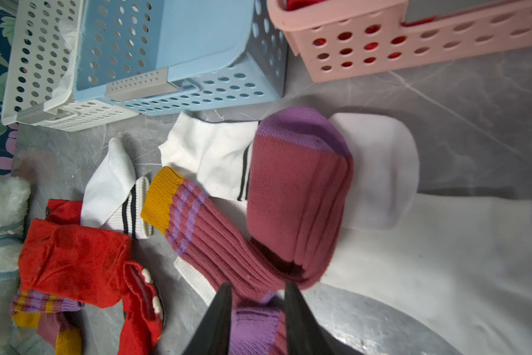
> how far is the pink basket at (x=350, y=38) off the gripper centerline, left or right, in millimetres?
right by 59 mm
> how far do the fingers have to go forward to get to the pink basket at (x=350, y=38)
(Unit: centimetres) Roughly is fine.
8 cm
